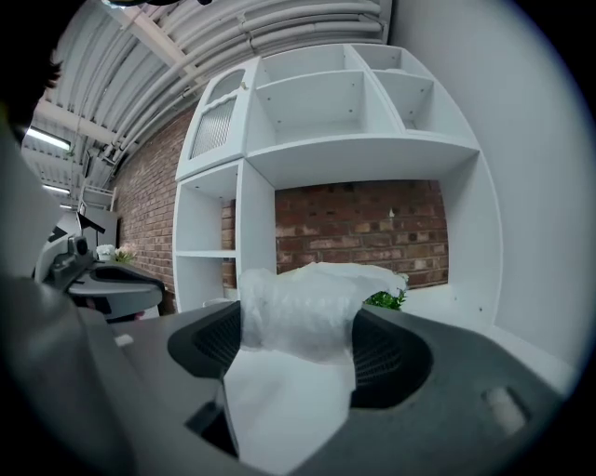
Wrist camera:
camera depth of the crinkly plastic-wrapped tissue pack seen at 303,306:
2.9 inches
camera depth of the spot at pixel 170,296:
30.8 inches
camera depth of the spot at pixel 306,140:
11.6 inches
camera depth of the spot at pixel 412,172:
15.1 inches
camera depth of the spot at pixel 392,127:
10.1 inches
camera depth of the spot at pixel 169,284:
31.2 inches
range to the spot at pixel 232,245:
26.6 inches
